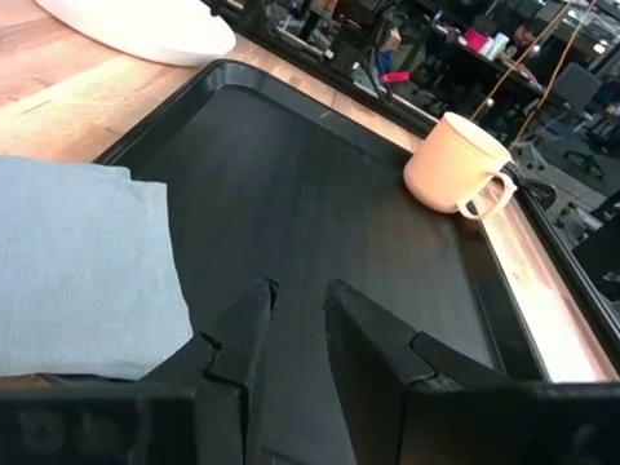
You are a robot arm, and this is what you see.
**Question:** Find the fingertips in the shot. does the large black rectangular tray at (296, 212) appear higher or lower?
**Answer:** higher

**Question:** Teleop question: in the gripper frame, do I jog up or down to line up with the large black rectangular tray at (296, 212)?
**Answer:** down

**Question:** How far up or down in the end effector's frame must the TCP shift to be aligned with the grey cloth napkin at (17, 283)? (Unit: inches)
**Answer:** down 1 in

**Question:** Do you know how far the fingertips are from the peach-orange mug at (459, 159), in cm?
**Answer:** 39 cm

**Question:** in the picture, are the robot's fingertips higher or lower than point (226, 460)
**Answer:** higher

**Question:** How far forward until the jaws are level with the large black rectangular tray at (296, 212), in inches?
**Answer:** 9 in

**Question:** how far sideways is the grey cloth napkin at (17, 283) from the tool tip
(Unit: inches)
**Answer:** left 5 in

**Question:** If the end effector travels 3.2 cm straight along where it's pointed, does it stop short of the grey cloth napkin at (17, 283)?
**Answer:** yes

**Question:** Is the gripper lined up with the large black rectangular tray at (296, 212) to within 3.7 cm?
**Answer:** no

